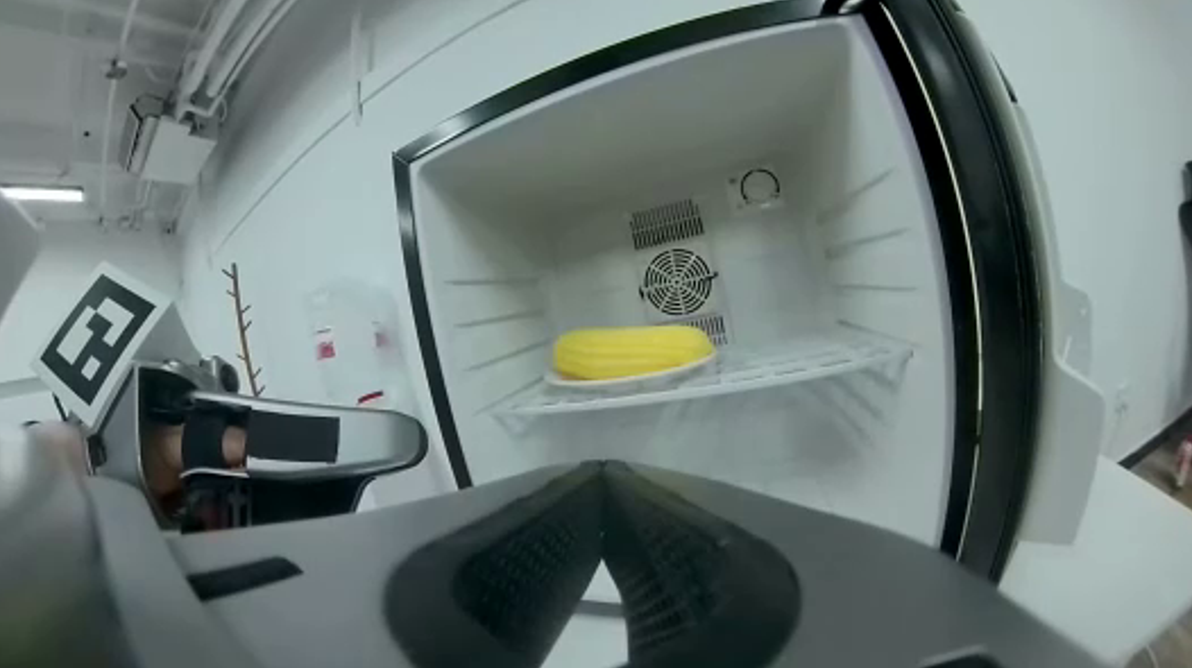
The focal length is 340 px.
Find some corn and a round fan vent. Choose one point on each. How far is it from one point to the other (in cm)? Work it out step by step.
Corn: at (612, 352), depth ≈ 30.7 cm
Round fan vent: at (678, 279), depth ≈ 41.6 cm
Difference in the image plane ≈ 10.8 cm
Depth difference = 41.6 - 30.7 = 10.9 cm
Total distance = sqrt(difference in the image plane^2 + depth difference^2) = sqrt(10.8^2 + 10.9^2) = 15.3 cm
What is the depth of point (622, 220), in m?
0.438
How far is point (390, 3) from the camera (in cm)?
121.1
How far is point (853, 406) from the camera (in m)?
0.322
